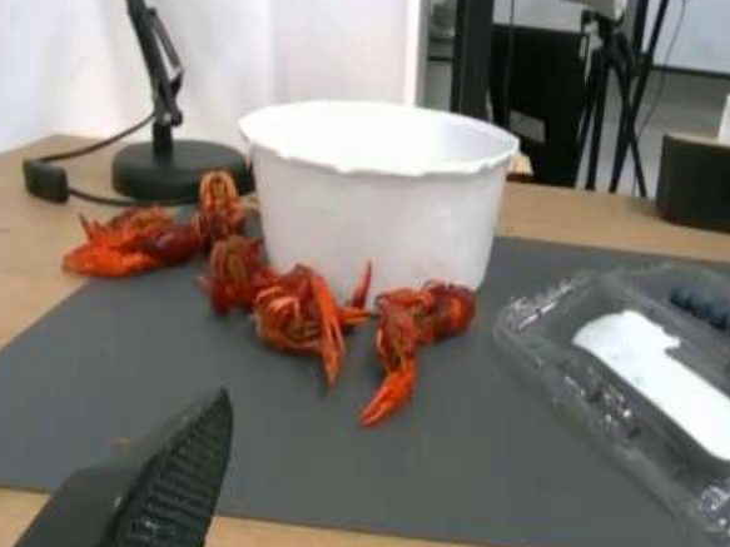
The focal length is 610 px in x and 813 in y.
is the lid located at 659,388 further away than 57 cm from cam no
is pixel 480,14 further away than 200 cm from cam no
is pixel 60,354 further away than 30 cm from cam yes
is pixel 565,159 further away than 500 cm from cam no
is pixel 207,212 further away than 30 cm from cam yes
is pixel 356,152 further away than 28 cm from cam yes
